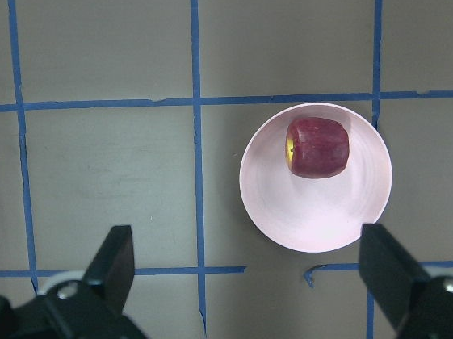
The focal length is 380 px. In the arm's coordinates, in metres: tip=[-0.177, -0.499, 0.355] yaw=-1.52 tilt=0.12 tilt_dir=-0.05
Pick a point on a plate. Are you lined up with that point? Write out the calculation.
Plate: pixel (308, 219)
Where the gripper would land: (229, 150)
Offset right in the picture ≈ 0.106 m
Offset up in the picture ≈ -0.095 m
Picture right, in the arm's axes = (cos(yaw), sin(yaw)) = (cos(-1.52), sin(-1.52)) = (0.051, -0.999)
Picture up, in the arm's axes = (-sin(yaw), cos(yaw)) = (0.999, 0.051)
Move = offset right × picture right + offset up × picture up = 0.106 × (0.051, -0.999) + (-0.095) × (0.999, 0.051) = (-0.089, -0.111) m
Target = tip + move = (-0.177, -0.499) + (-0.089, -0.111) = (-0.266, -0.610) m
Distance to move = √((-0.089)² + (-0.111)²) = 0.142 m
Lined up (within 0.02 m)? 0.142 ≥ 0.02, so no
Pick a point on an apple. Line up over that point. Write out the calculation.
Apple: pixel (318, 148)
Where the gripper would land: (229, 150)
Offset right in the picture ≈ 0.100 m
Offset up in the picture ≈ 0.010 m
Picture right, in the arm's axes = (cos(yaw), sin(yaw)) = (cos(-1.52), sin(-1.52)) = (0.051, -0.999)
Picture up, in the arm's axes = (-sin(yaw), cos(yaw)) = (0.999, 0.051)
Move = offset right × picture right + offset up × picture up = 0.100 × (0.051, -0.999) + 0.010 × (0.999, 0.051) = (0.015, -0.099) m
Target = tip + move = (-0.177, -0.499) + (0.015, -0.099) = (-0.162, -0.598) m
Distance to move = √(0.015² + (-0.099)²) = 0.100 m
Already lined up (within 0.02 m)? 0.100 ≥ 0.02, so no
